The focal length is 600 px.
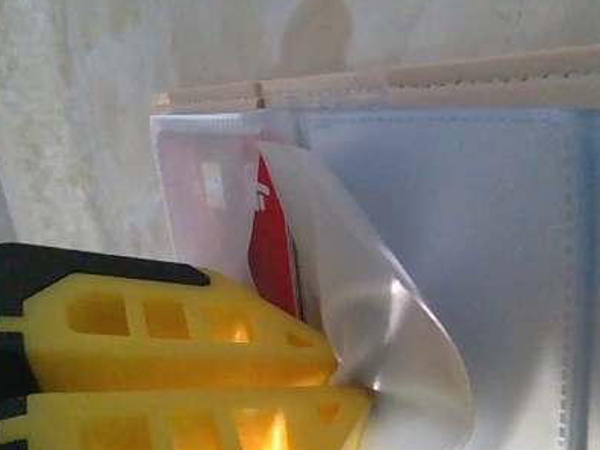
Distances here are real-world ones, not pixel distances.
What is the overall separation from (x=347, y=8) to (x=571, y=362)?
71 mm

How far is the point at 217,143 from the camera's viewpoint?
0.142 meters

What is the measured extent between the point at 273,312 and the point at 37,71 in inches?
10.73

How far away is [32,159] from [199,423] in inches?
14.19

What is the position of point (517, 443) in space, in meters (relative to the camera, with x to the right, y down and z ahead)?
(0.033, 0.034, 0.086)

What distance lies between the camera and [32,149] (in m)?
0.403

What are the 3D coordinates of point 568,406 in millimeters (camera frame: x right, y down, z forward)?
(38, 25, 78)

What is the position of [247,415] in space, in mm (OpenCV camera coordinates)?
(-9, 32, 99)

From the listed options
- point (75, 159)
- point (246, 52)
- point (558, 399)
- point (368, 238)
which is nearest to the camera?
point (558, 399)

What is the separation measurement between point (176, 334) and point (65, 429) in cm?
3.4

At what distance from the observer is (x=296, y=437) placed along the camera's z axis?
99 millimetres

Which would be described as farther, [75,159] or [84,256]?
[75,159]

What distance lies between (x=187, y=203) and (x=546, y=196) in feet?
0.352

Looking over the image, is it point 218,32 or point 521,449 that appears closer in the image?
point 521,449

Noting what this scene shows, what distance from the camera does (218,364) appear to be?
0.354 feet

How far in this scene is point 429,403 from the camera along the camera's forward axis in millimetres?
98

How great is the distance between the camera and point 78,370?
99 mm

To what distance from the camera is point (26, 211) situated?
0.483m

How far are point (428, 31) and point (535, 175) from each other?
3.1cm

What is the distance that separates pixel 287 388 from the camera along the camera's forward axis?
0.107 metres

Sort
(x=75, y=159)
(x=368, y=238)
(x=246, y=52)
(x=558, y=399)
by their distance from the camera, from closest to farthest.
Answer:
(x=558, y=399) → (x=368, y=238) → (x=246, y=52) → (x=75, y=159)

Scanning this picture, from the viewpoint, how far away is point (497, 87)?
83mm

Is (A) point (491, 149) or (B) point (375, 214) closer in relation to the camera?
(A) point (491, 149)
